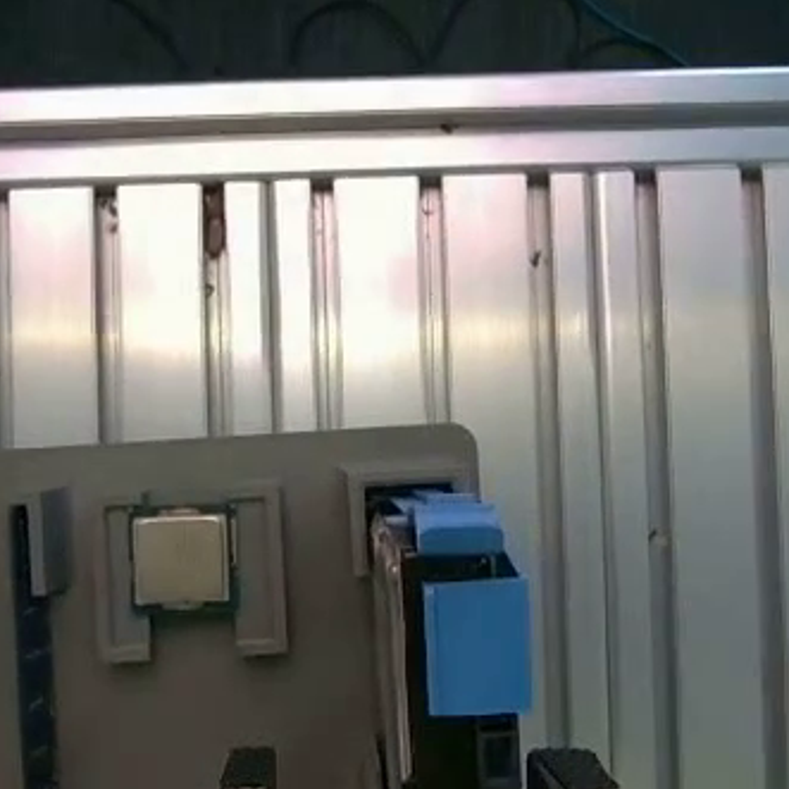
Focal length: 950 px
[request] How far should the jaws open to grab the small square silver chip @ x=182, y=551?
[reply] 3.3 centimeters
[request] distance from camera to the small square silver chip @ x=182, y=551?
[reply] 32.2 centimeters
